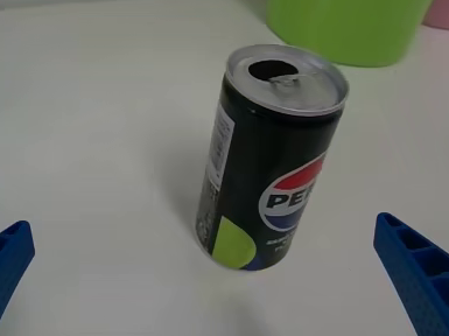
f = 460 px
- Tell me how wide the can at 273,158 is. In centimetres, please.
- My estimate is 4.9 centimeters.
- Give the true size of the can at 273,158 along its longest axis. In centimetres, please.
- I'd guess 11.3 centimeters.
- distance from camera to the can at 273,158? In centimetres, please.
- Maybe 18.6 centimeters.
